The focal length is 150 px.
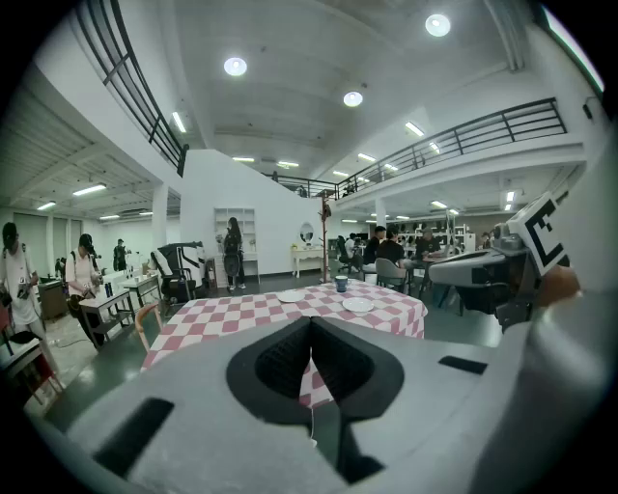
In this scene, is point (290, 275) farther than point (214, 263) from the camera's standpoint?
Yes

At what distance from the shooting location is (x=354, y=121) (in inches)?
183.60

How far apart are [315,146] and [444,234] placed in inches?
272.71

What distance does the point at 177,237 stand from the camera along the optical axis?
409.0 centimetres

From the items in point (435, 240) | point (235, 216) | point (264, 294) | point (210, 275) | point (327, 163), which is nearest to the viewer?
point (264, 294)

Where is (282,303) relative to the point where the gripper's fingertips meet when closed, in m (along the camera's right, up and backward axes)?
(-0.151, -0.254, -0.631)

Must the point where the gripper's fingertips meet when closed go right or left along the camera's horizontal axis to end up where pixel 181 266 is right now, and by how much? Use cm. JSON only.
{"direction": "left", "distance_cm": 225.4}

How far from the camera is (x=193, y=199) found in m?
3.09

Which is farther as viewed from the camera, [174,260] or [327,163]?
[327,163]

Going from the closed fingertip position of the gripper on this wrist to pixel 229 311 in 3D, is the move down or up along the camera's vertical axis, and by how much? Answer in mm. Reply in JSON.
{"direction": "down", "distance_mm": 266}

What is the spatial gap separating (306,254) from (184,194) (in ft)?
12.08

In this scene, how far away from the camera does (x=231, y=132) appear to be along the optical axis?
518.2 centimetres

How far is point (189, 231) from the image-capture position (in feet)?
10.09

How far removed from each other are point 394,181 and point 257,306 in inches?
185.89

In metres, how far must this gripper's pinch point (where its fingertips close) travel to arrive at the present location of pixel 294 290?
0.87

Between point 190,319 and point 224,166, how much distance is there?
4191mm

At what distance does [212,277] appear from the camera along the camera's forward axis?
9.543ft

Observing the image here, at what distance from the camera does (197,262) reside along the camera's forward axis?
242.5cm

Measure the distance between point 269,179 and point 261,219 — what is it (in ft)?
3.96

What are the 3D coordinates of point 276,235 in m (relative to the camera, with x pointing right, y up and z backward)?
(-0.918, 0.283, -4.047)

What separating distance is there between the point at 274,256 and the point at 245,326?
141.79 inches

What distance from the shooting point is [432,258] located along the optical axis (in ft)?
6.67

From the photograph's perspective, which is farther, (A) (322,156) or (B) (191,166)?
(A) (322,156)

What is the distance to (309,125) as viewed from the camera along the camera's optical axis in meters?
5.24

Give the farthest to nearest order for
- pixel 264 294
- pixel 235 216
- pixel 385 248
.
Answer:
pixel 235 216, pixel 385 248, pixel 264 294

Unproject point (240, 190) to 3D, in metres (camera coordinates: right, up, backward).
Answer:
(-1.832, 1.490, -3.574)

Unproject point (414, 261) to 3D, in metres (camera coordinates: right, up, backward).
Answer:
(2.118, -0.323, -2.555)
